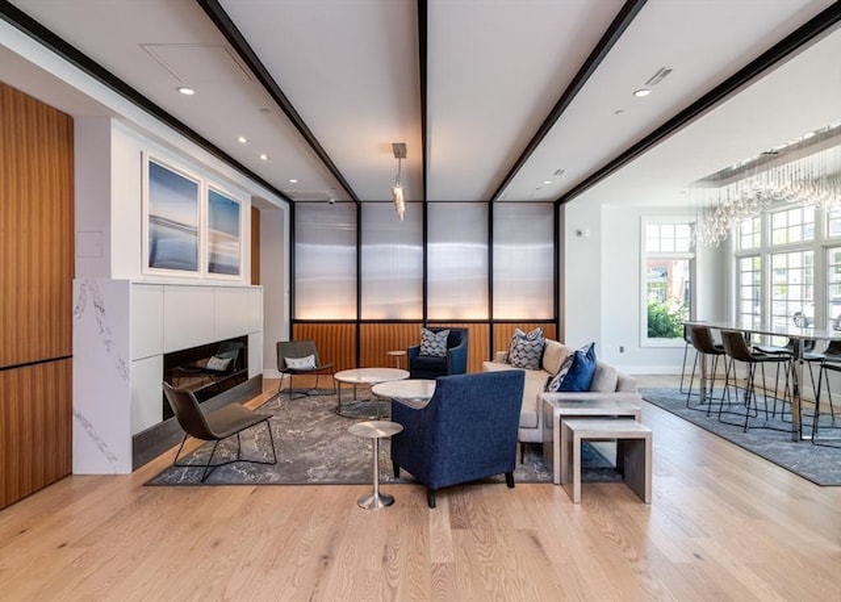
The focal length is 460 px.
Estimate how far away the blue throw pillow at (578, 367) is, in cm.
363.1
